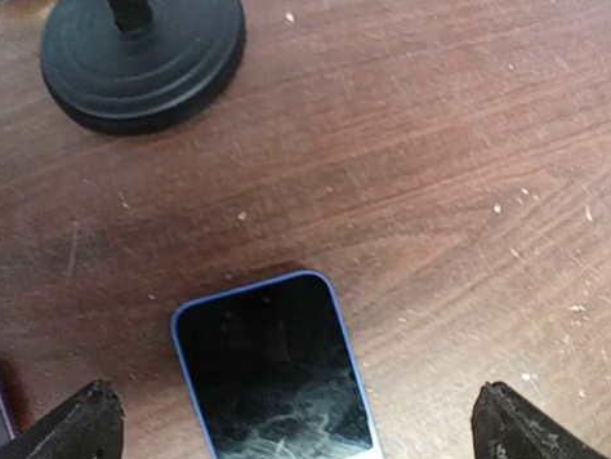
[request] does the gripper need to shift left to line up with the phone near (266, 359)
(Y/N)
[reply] Y
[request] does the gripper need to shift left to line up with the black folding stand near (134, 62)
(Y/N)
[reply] Y
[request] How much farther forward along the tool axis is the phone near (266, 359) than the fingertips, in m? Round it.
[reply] Approx. 0.07 m.
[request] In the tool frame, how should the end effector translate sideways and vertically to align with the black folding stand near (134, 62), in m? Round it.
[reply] Go 0.08 m to the left and 0.06 m up.
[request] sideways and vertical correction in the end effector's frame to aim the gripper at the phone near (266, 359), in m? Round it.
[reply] The alignment correction needed for the phone near (266, 359) in the gripper frame is 0.01 m to the left and 0.05 m down.
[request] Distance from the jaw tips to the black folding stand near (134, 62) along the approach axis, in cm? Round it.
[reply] Looks like 14 cm.
